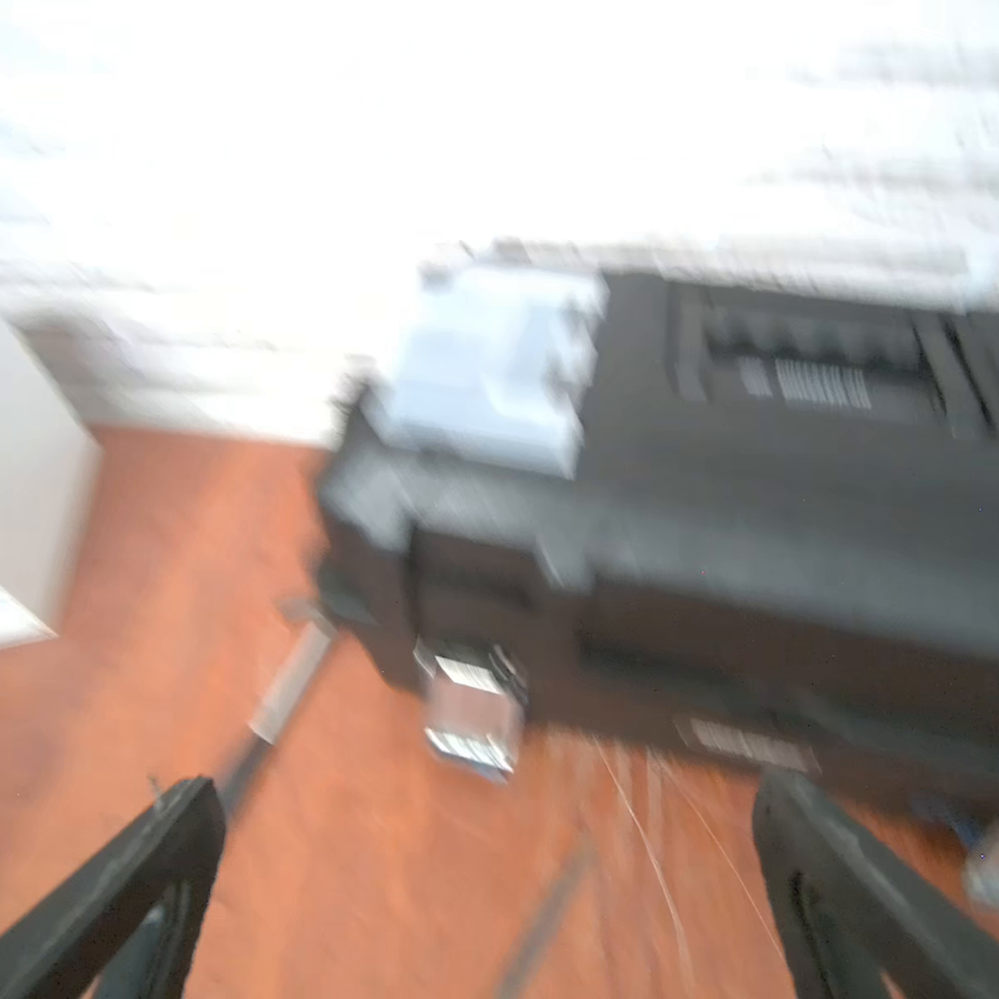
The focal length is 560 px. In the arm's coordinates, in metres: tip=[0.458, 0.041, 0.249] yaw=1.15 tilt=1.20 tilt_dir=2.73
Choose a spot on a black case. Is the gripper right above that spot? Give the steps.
Black case: at (837, 574)
Where the gripper would land: (503, 954)
Offset right in the image ≈ 0.116 m
Offset up in the image ≈ 0.084 m
Image right, in the arm's axes = (cos(yaw), sin(yaw)) = (cos(1.15), sin(1.15)) = (0.408, 0.913)
Image up, in the arm's axes = (-sin(yaw), cos(yaw)) = (-0.913, 0.408)
Move = offset right · image right + offset up · image up = 0.116 · (0.408, 0.913) + 0.084 · (-0.913, 0.408) = (-0.029, 0.140) m
Goal = tip + move = (0.458, 0.041) + (-0.029, 0.140) = (0.429, 0.181) m
Distance to move = √((-0.029)² + 0.140²) = 0.143 m
Lined up (within 0.02 m)? 0.143 ≥ 0.02, so no
